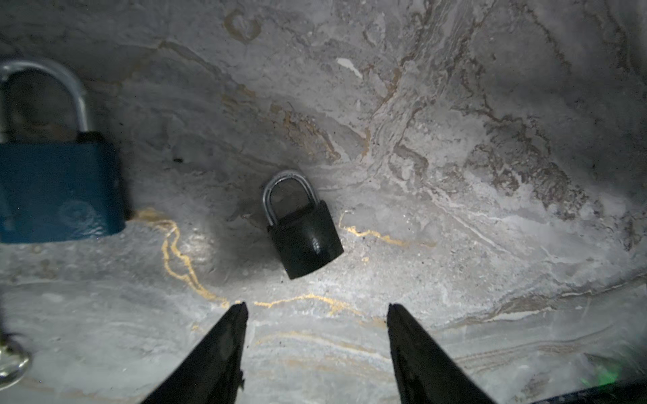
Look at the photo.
Which of the blue padlock at (61, 199) or the small black padlock at (304, 236) would a right-to-left scan of the image pass over first? -> The small black padlock
Tap the silver shackle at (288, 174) on its right side, camera view. Does the silver shackle end up farther or closer, relative to the blue padlock at (61, 199)? -> Closer
